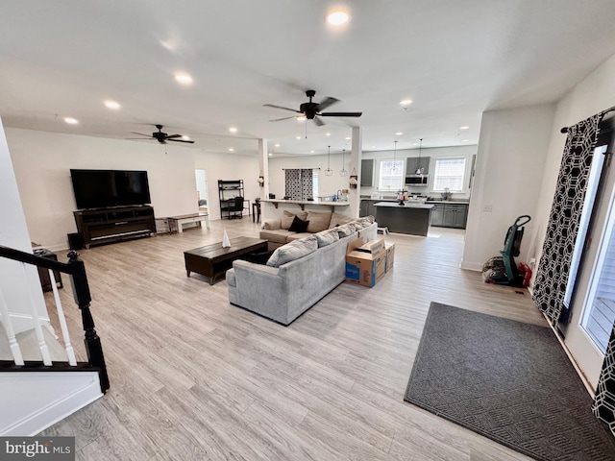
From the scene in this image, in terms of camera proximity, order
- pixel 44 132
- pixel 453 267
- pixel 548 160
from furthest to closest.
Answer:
pixel 44 132
pixel 453 267
pixel 548 160

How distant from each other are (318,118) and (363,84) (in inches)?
55.8

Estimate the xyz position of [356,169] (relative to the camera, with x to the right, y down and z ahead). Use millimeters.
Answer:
(1133, -1425, 5641)

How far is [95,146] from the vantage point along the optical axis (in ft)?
20.4

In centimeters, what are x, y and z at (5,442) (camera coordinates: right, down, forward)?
(-176, 123, 141)

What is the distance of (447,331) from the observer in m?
2.64

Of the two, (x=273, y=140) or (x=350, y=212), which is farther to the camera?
(x=273, y=140)

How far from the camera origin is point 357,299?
3.36 m

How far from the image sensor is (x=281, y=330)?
2.63 meters

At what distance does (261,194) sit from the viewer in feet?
23.8

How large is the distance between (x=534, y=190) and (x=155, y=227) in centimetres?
883

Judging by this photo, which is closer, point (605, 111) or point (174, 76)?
point (605, 111)

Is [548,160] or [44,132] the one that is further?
[44,132]

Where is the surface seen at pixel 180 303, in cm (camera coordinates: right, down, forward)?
(-169, 98, 321)

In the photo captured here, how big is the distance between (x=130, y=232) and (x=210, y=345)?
5.97 metres

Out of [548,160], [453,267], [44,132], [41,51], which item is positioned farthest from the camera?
[44,132]

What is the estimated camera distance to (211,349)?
2357mm

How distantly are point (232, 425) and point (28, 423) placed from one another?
126 centimetres

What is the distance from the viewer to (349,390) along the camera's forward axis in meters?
1.90

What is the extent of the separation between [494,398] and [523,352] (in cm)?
84

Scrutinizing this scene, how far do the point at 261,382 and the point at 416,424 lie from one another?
3.81ft

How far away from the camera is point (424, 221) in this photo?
7012 mm

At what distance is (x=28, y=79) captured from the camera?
283 centimetres
